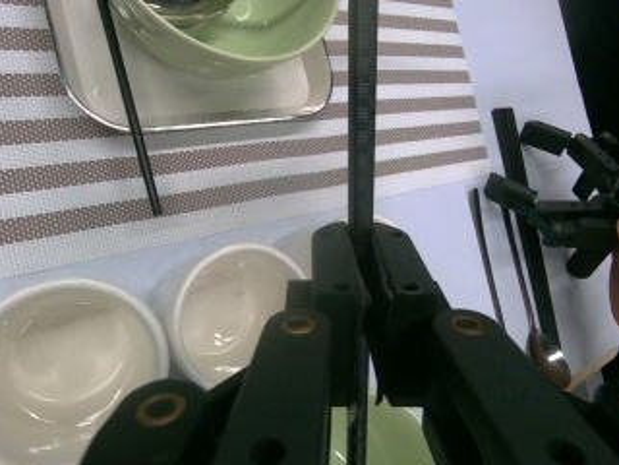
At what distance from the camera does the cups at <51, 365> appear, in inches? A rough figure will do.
Approx. 8 in.
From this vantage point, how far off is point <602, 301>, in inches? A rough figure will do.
Approx. 17 in.
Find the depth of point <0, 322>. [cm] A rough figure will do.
Approx. 14 cm.
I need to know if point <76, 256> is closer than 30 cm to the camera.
Yes.
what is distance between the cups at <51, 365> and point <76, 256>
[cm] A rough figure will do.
Approx. 5 cm.
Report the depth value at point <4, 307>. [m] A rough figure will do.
Approx. 0.13 m.
